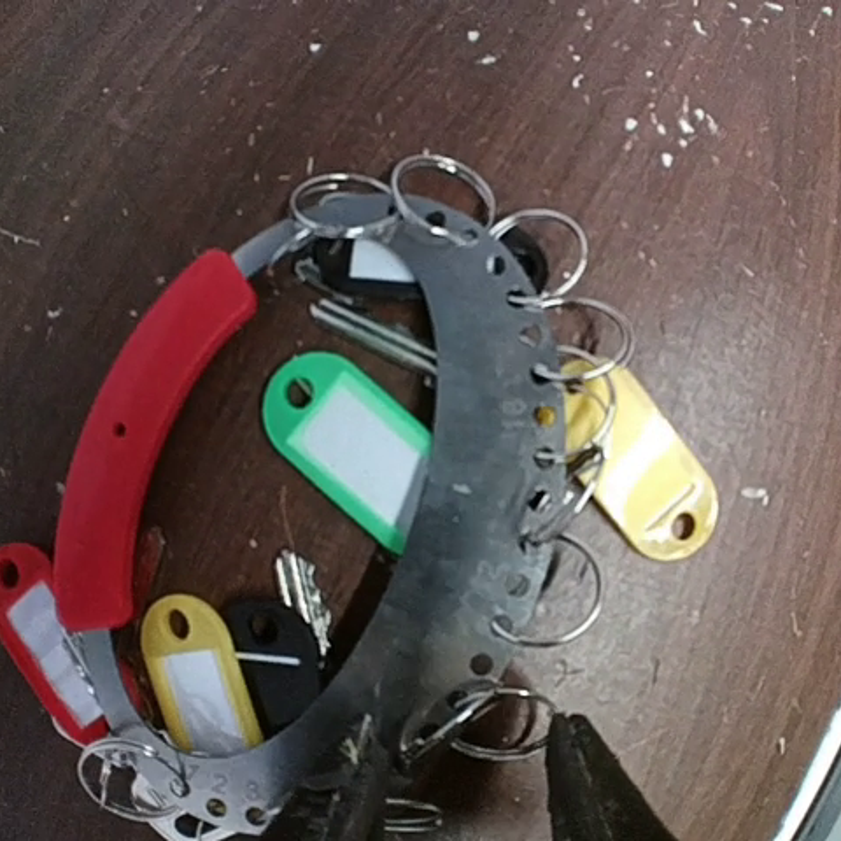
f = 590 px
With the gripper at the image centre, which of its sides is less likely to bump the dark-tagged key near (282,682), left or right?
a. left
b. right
b. right
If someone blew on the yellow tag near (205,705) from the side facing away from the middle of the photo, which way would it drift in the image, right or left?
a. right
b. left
a. right
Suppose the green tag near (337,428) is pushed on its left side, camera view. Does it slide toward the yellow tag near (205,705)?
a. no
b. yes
a. no
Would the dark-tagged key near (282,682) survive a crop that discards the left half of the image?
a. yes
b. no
b. no
